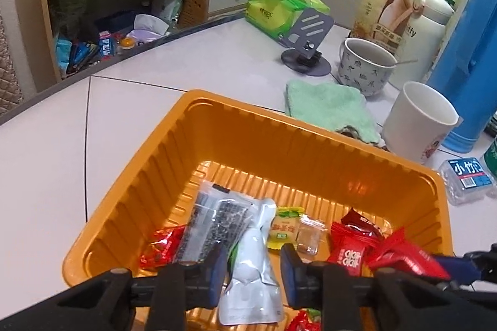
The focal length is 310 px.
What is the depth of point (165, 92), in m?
0.393
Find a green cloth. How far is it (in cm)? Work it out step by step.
Location: (334, 107)
Edges: (286, 89), (373, 119)
Apparent size = sqrt((373 - 286)^2 + (119 - 89)^2) = 92 px
Physical size ≈ 12.3 cm
Distance = focal length * physical size / apparent size = 310 * 12.3 / 92 = 41.4 cm
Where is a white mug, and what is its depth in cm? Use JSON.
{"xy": [366, 67], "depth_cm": 41.2}
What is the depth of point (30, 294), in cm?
20.0
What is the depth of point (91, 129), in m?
0.330
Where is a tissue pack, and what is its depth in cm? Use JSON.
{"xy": [274, 15], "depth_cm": 51.3}
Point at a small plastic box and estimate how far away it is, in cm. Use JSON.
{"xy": [258, 152], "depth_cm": 30.8}
